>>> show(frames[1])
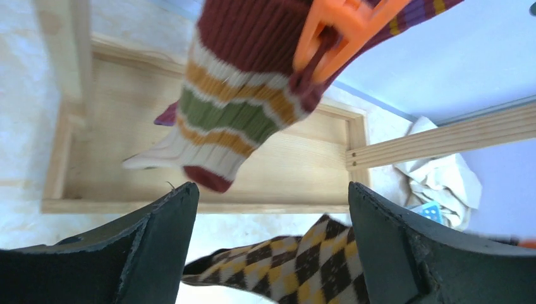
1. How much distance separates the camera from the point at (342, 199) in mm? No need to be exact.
Looks like 610 millimetres.
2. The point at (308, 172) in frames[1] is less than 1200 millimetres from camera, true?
yes
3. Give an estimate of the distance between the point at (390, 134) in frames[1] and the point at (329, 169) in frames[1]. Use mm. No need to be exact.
I get 282 millimetres.
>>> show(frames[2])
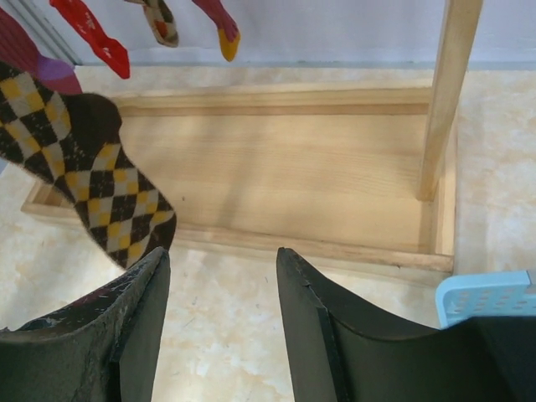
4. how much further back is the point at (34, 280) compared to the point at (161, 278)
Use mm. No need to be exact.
Depth difference is 381 millimetres.
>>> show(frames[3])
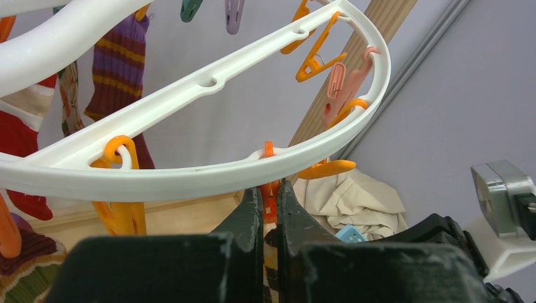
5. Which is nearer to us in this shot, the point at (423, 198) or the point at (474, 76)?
The point at (474, 76) is in front.
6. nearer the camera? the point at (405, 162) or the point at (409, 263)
The point at (409, 263), I think.
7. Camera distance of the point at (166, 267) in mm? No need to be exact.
Somewhere near 32 millimetres.
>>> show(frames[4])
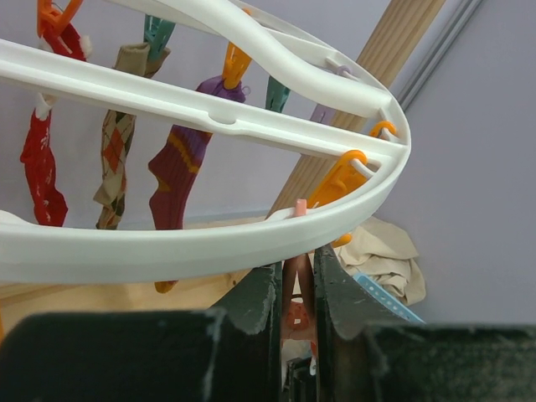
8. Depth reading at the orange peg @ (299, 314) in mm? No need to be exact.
Its depth is about 131 millimetres.
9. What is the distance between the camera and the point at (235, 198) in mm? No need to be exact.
Depth: 833 millimetres.
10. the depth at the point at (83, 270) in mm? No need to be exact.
94 millimetres or so.
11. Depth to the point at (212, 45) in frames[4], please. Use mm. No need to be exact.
The camera is 555 millimetres from the point at (212, 45) in frames[4].
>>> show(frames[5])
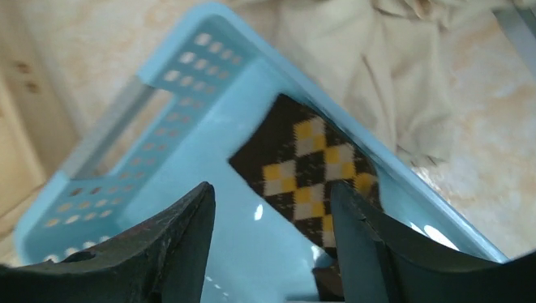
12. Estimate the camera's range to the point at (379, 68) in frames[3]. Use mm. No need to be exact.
I'd say 165 millimetres.
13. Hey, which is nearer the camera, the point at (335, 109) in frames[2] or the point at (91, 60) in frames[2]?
Going with the point at (335, 109) in frames[2].
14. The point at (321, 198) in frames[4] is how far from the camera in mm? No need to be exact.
About 164 millimetres from the camera.
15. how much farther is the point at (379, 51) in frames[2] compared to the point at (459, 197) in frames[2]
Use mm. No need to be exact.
My estimate is 139 millimetres.
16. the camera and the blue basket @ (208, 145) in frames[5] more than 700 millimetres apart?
no
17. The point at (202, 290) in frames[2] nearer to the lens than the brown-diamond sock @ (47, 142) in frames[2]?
no
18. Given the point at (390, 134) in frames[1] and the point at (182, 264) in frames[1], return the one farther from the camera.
the point at (390, 134) in frames[1]
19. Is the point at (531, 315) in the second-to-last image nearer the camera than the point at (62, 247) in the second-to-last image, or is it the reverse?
The nearer one is the point at (62, 247) in the second-to-last image.
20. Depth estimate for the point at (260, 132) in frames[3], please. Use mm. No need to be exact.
Approximately 760 millimetres.
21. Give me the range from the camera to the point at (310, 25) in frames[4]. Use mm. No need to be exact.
Around 600 millimetres.
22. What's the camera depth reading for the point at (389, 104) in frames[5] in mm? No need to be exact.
241 millimetres, roughly.
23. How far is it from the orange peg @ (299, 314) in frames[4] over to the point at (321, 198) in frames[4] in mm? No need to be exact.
That's roughly 55 millimetres.
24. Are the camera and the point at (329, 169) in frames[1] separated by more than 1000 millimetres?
no
